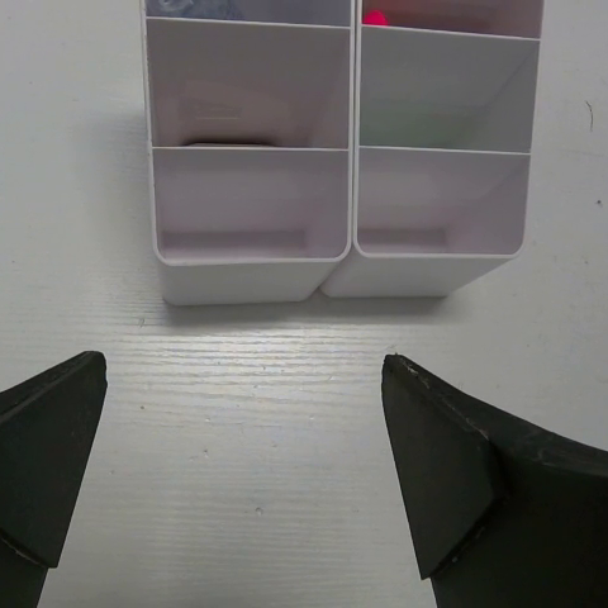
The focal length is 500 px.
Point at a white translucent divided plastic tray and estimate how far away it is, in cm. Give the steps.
Location: (337, 155)
Endpoints: (151, 152), (528, 152)
Apparent size = 528 - 151 = 377 px
True size ~ 18.9 cm
Distance = focal length * true size / apparent size = 500 * 18.9 / 377 = 25.1 cm
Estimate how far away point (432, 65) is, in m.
0.252
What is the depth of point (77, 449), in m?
0.129
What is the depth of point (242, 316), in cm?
30.0
